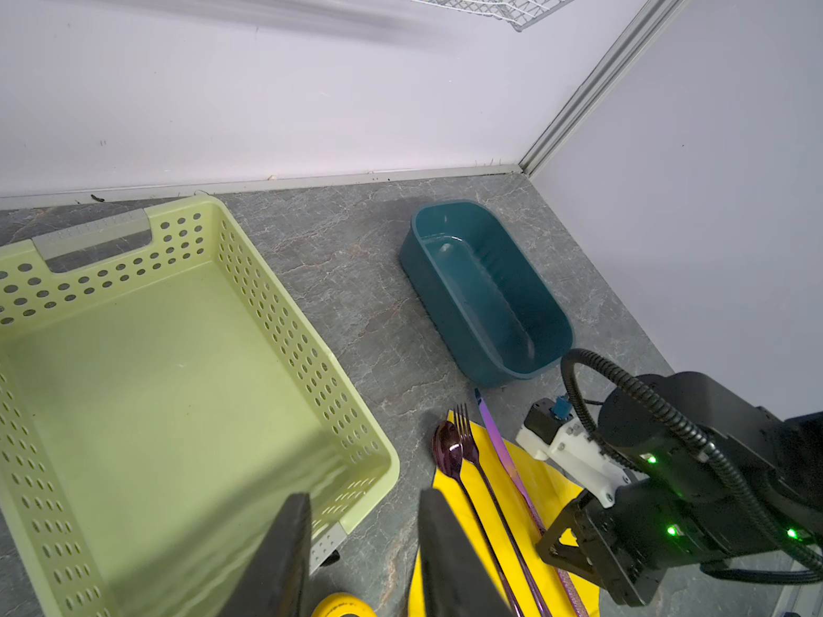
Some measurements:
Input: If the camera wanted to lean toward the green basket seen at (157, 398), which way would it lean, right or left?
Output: left
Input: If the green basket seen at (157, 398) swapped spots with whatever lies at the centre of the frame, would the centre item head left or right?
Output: left
